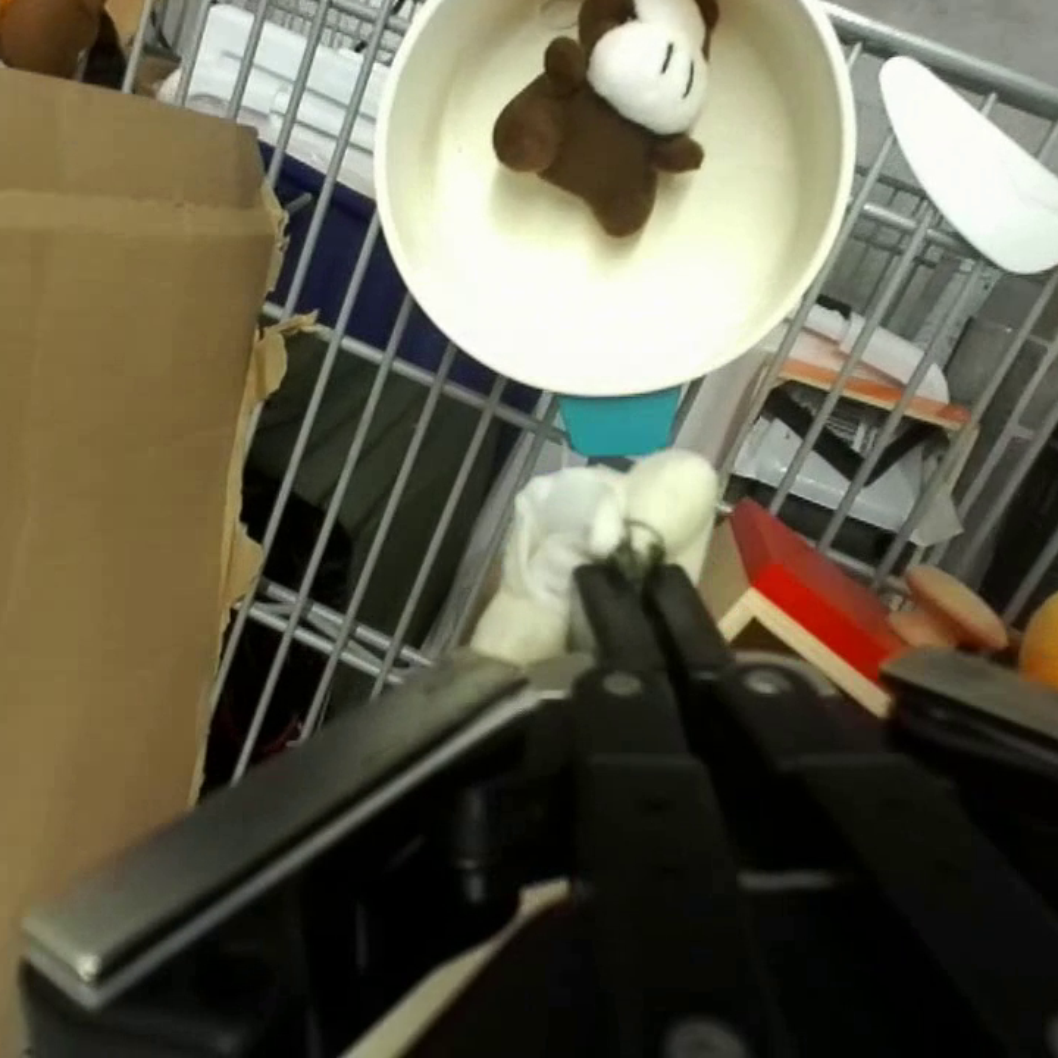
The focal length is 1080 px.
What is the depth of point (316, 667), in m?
0.443
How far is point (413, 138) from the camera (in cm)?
30.5
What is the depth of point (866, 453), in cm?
69.2
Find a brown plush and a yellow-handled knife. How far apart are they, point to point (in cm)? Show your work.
Brown plush: pixel (567, 141), depth: about 30.8 cm
Yellow-handled knife: pixel (1019, 215), depth: about 30.9 cm
Gap in the image plane: about 13.1 cm
Depth gap = 30.9 - 30.8 = 0.1 cm
Straight-line distance = sqrt(gap in the image plane^2 + depth gap^2) = sqrt(13.1^2 + 0.1^2) = 13.1 cm
